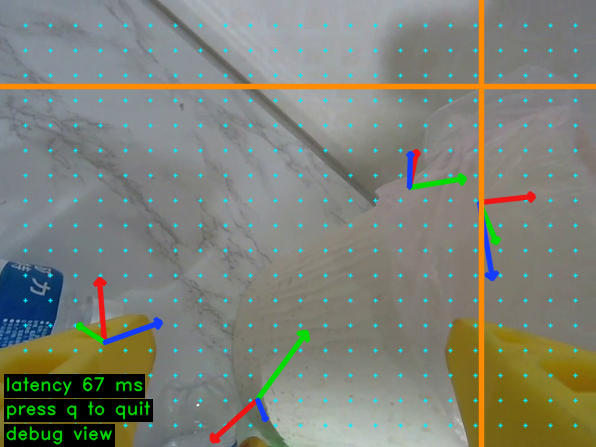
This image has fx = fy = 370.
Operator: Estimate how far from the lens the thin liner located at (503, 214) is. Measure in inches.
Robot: 6.8 inches
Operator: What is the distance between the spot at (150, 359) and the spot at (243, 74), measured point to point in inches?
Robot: 18.7 inches
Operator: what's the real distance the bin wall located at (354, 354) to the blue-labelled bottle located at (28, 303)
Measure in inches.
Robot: 7.7 inches
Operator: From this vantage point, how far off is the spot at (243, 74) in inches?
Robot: 19.8 inches
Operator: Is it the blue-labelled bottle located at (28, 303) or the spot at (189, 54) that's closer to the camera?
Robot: the blue-labelled bottle located at (28, 303)
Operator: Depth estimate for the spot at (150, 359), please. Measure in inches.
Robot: 3.7 inches
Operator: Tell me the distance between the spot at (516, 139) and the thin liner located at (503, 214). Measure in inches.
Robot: 1.9 inches
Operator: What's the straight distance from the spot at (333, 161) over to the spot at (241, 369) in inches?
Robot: 14.3 inches
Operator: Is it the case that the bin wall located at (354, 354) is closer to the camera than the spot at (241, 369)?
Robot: yes
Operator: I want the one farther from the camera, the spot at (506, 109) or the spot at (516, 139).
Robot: the spot at (506, 109)
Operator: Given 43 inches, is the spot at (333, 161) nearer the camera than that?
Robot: yes
